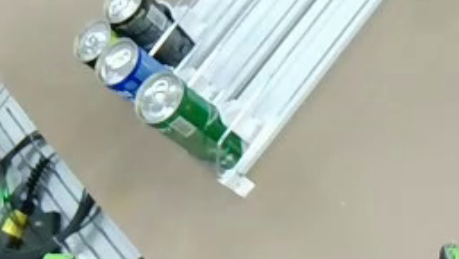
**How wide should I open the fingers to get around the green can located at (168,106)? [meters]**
0.048

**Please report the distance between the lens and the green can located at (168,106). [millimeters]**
575

